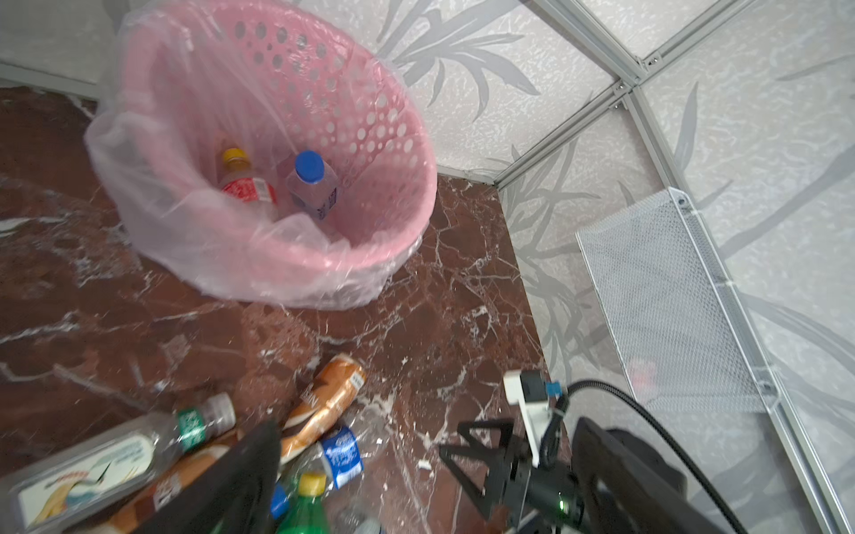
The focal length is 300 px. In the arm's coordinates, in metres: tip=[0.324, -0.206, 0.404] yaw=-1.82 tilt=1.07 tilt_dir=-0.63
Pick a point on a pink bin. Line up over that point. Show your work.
Pink bin: pixel (247, 74)
Where the gripper would land: (250, 437)
Offset right in the picture ≈ -0.106 m
Offset up in the picture ≈ 0.334 m
Picture right, in the arm's axes = (cos(yaw), sin(yaw)) = (cos(-1.82), sin(-1.82)) = (-0.247, -0.969)
Picture up, in the arm's axes = (-sin(yaw), cos(yaw)) = (0.969, -0.247)
Move = offset right * picture right + offset up * picture up = -0.106 * (-0.247, -0.969) + 0.334 * (0.969, -0.247) = (0.350, 0.020) m
New position = tip + move = (0.324, -0.206) + (0.350, 0.020) = (0.674, -0.186) m
Distance to move = sqrt(0.350^2 + 0.020^2) = 0.351 m
Lined up to begin with (within 0.02 m)? 0.351 >= 0.02, so no
